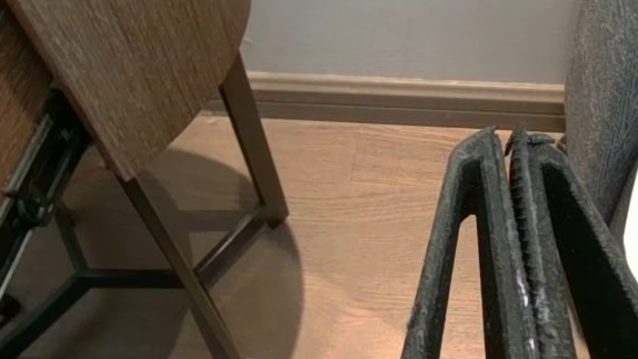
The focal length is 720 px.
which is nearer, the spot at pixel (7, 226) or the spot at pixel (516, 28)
the spot at pixel (7, 226)
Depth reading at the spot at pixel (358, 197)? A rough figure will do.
about 97 centimeters
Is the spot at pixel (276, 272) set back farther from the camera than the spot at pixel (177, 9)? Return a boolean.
true
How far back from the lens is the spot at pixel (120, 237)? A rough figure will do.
about 95 centimeters
